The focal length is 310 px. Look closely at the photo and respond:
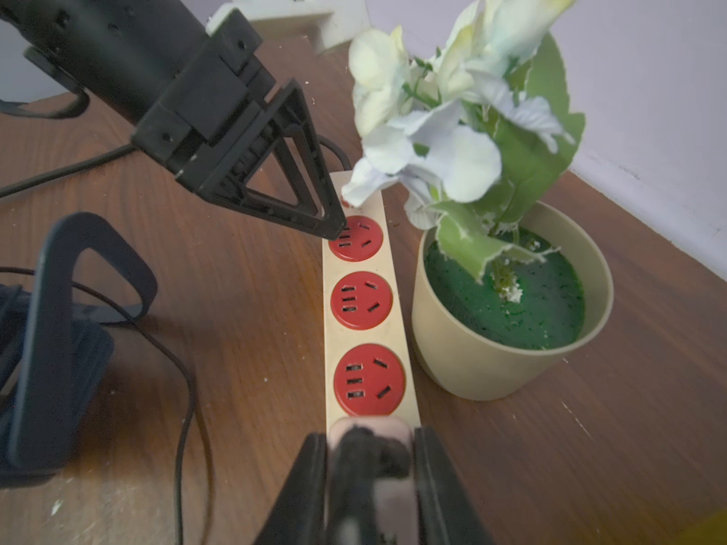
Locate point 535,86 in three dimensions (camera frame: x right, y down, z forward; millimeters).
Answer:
(54, -55, 98)

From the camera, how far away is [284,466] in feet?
0.544

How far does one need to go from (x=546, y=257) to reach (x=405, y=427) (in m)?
0.121

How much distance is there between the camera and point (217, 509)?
156 millimetres

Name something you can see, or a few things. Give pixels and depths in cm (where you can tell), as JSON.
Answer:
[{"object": "dark blue desk fan", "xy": [4, 354], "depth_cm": 13.2}, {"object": "thin black cord", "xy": [188, 377]}, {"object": "pale plug", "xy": [388, 472], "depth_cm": 7.0}]

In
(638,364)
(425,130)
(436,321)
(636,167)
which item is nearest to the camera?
(425,130)

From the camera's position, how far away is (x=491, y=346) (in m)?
0.126

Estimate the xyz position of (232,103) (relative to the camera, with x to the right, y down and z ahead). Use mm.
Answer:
(-59, -71, 136)

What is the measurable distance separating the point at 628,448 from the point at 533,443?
0.165 ft

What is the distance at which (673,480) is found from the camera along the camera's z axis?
16.2 cm

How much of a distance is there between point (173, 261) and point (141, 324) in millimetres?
54

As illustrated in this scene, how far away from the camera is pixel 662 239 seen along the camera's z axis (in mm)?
251

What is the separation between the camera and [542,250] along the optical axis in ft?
0.518

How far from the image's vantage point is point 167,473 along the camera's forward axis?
166 mm

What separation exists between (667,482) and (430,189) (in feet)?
0.633

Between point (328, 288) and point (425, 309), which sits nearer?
point (425, 309)

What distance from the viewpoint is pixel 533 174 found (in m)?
0.111

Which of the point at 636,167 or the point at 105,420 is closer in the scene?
the point at 105,420
